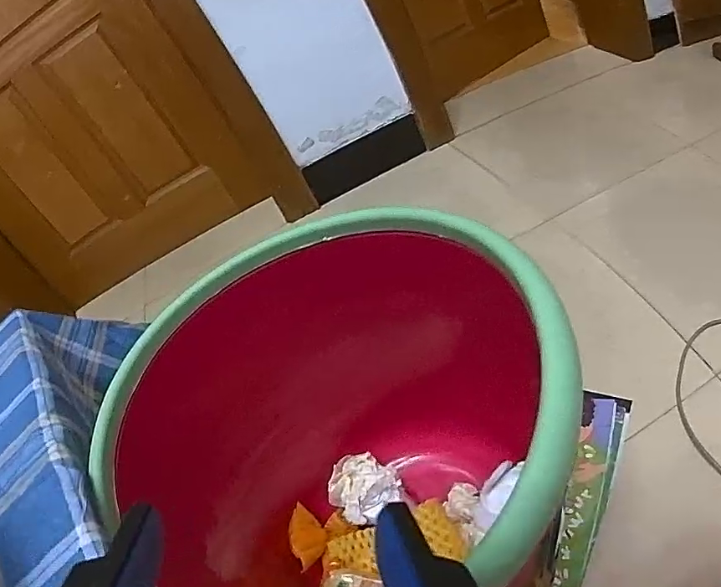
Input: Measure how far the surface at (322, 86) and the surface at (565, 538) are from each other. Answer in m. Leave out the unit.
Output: 1.15
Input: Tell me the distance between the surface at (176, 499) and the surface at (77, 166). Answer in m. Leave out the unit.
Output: 1.34
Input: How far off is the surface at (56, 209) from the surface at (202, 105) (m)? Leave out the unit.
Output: 0.55
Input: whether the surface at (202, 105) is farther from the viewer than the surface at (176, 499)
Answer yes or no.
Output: yes
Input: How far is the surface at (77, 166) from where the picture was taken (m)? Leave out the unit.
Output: 1.31
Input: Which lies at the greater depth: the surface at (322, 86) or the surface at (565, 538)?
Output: surface at (322, 86)
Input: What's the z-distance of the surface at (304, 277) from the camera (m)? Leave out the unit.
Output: 0.32
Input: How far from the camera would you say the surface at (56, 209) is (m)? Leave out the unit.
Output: 1.35
